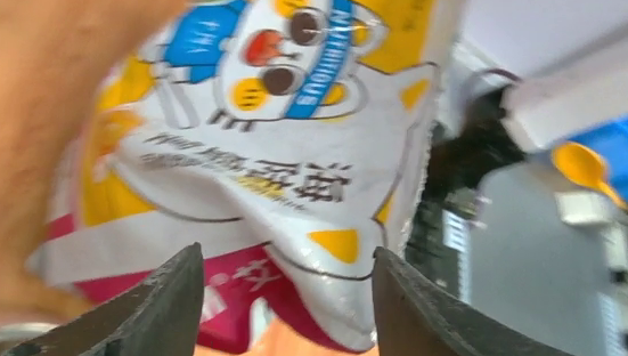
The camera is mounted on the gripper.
What's the depth to pixel [432, 301]? Reply in plain English.
In camera coordinates, pixel [432, 301] has a depth of 102 mm.
What's the depth to pixel [197, 306]? Reply in plain English.
In camera coordinates, pixel [197, 306] has a depth of 134 mm.
What's the depth to pixel [505, 216]? Reply in plain English.
In camera coordinates, pixel [505, 216] has a depth of 728 mm.
What's the depth to pixel [406, 10]? Reply in plain English.
In camera coordinates, pixel [406, 10] has a depth of 307 mm.
What's the depth to pixel [589, 18]? Reply in plain English.
In camera coordinates, pixel [589, 18] has a depth of 785 mm.
What's the depth to pixel [596, 102]? Reply in plain English.
In camera coordinates, pixel [596, 102] has a depth of 463 mm.
So how far away from us is pixel [1, 103] in this picture? Reply in plain English.
From where the picture was taken, pixel [1, 103] is about 363 mm away.
